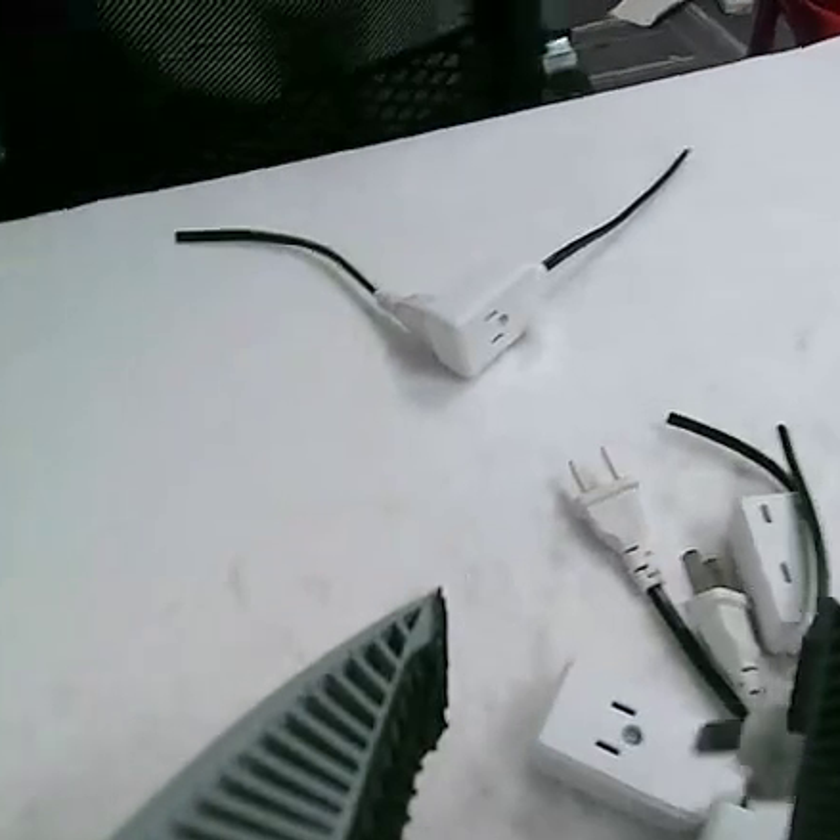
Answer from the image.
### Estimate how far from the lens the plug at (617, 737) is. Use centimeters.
Looks like 21.8 cm.

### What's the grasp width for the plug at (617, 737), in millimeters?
About 30 mm.

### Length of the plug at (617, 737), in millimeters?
I'd put the plug at (617, 737) at 49 mm.

